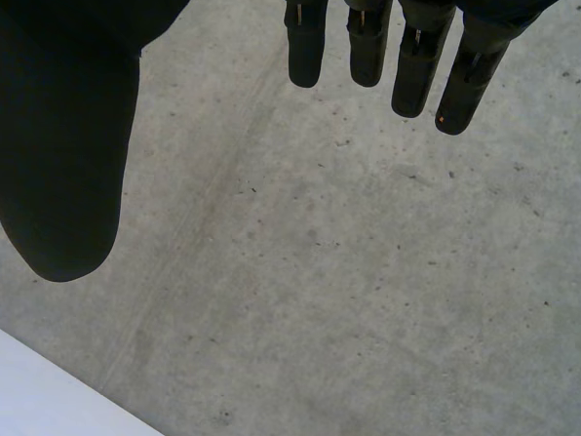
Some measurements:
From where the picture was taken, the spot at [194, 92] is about 28.4 in away.
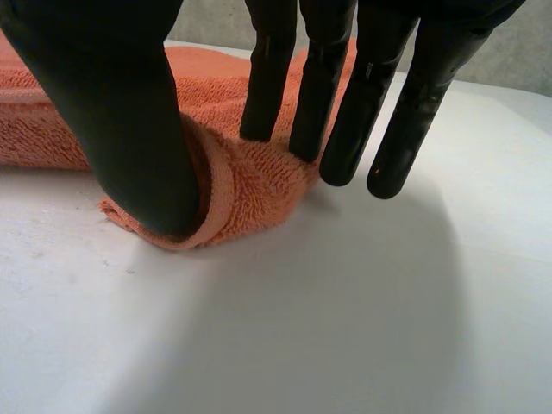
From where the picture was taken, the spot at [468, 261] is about 4.8 in away.
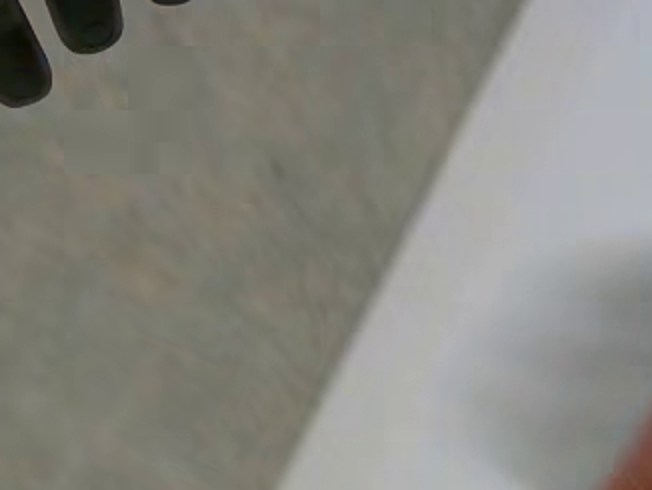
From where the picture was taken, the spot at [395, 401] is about 15.9 in away.
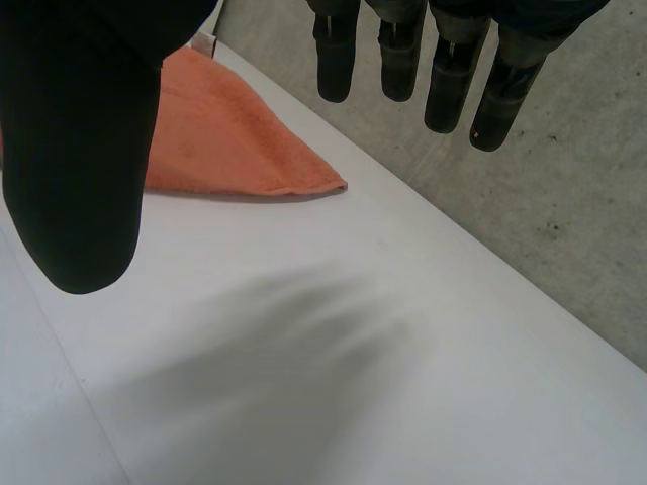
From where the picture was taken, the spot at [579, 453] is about 10.8 in away.
